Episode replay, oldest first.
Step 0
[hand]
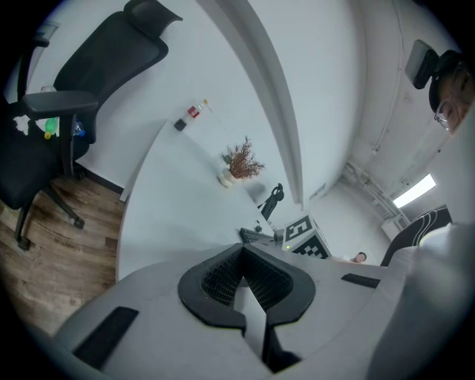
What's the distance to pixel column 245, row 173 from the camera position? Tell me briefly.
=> Close to 24.6 in.
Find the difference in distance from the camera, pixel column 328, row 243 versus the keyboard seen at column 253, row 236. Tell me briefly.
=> It's 75.1 in deeper.
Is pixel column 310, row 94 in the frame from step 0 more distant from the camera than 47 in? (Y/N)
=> N
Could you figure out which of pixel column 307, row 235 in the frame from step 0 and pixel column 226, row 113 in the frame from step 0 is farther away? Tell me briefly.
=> Pixel column 226, row 113 in the frame from step 0 is more distant.
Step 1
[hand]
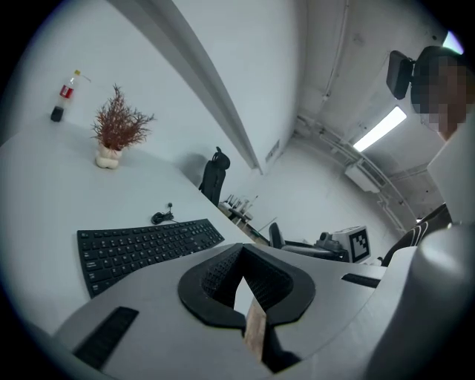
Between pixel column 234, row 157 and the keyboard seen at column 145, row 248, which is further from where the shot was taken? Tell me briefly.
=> Pixel column 234, row 157 is further away.
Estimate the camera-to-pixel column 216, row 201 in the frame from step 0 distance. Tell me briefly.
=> Depth: 16.2 in.
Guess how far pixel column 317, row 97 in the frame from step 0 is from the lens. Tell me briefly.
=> Roughly 26.4 in from the viewpoint.
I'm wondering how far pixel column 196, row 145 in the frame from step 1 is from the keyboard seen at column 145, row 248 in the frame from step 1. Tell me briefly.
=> Roughly 40.1 in in a straight line.
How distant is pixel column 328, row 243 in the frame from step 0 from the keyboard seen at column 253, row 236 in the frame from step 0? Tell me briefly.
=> I get 125.8 in.
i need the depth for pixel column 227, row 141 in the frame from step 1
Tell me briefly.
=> The camera is 51.8 in from pixel column 227, row 141 in the frame from step 1.
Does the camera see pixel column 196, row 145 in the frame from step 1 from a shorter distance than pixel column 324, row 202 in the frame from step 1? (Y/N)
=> Y
